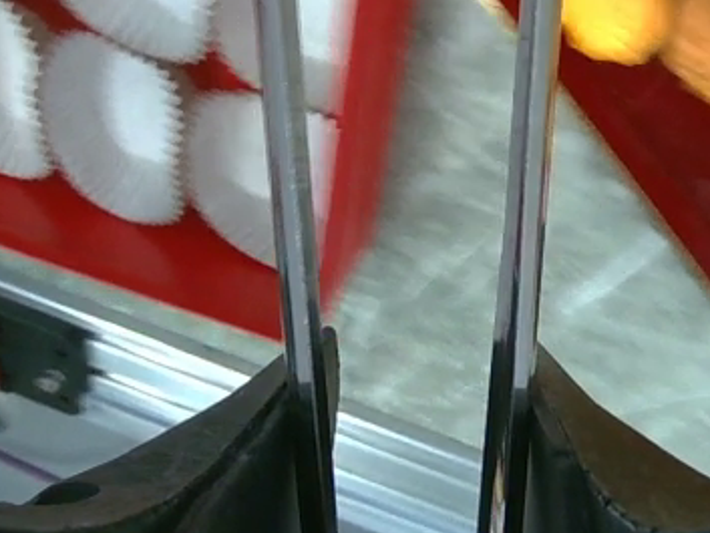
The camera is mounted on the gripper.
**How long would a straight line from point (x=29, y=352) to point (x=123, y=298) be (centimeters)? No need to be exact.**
Roughly 8 cm

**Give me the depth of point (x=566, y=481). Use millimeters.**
Roughly 80 mm

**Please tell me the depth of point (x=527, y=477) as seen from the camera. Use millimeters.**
Roughly 107 mm

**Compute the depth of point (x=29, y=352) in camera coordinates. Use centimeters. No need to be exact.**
Roughly 47 cm

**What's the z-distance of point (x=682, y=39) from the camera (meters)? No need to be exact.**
Roughly 0.22 m

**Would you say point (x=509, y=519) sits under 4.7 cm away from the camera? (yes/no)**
No

